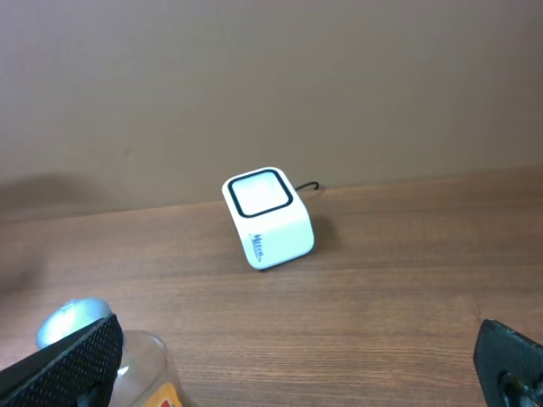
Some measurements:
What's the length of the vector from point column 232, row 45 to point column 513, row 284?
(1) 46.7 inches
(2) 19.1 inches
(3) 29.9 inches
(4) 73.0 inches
(2) 19.1 inches
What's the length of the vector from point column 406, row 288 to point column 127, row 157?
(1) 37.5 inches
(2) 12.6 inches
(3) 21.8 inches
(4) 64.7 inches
(3) 21.8 inches
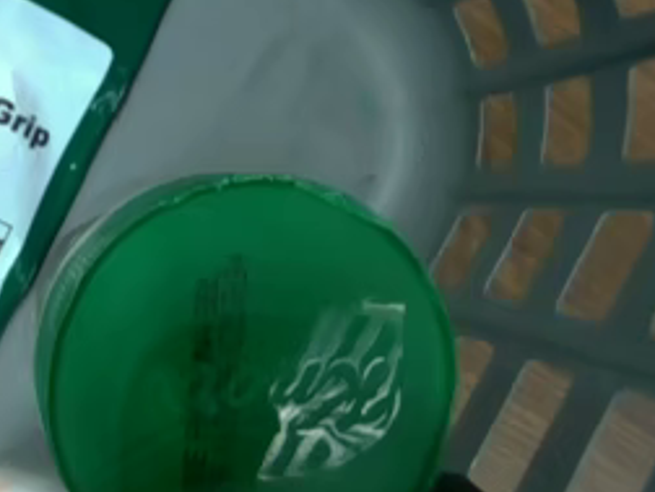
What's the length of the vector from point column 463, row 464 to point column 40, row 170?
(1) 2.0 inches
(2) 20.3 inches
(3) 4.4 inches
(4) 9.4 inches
(3) 4.4 inches
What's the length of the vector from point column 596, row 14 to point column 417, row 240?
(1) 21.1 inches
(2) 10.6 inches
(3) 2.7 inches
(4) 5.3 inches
(3) 2.7 inches
